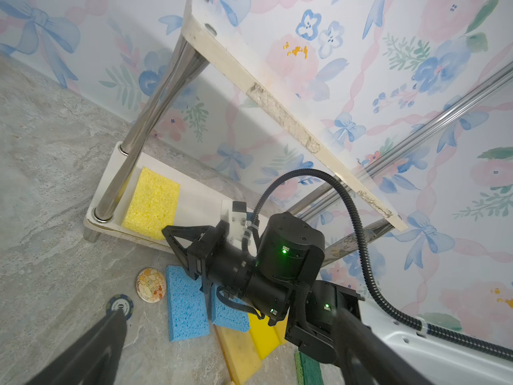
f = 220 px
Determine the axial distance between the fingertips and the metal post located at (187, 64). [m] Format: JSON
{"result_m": 0.165}

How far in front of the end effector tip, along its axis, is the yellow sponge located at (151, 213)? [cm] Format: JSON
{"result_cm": 24.1}

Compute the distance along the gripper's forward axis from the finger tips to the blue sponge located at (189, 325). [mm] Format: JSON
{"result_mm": 186}

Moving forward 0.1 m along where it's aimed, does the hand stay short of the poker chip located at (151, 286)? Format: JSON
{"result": true}

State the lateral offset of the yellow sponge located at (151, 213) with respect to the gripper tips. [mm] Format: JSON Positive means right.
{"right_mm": -121}

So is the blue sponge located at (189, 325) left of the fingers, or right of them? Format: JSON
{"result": "left"}

